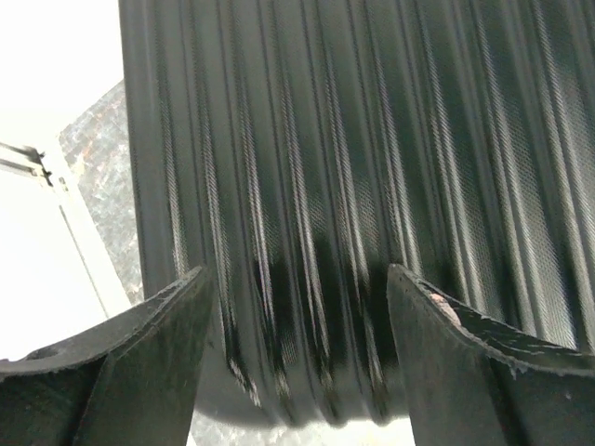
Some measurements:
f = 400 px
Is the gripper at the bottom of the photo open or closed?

Open

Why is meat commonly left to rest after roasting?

Resting helps the meat retain more of its juices when it is carved.

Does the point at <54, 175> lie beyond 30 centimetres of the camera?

yep

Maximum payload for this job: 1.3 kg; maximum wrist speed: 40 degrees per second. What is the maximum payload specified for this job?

1.3 kg

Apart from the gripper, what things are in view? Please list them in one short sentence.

A large black ribbed object, a white object at the left and a speckled grey surface are in view.

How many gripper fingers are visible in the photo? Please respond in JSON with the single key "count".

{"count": 2}

